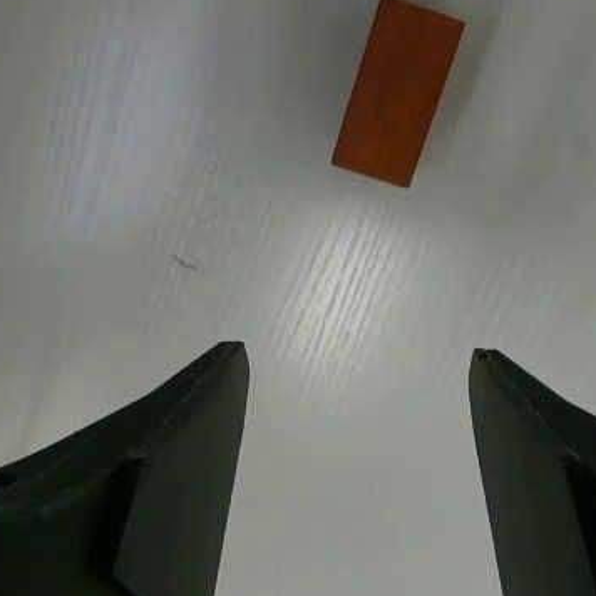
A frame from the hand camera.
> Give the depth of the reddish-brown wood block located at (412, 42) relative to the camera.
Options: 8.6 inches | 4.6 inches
8.6 inches
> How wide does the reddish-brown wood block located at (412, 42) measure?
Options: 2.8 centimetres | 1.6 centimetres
2.8 centimetres
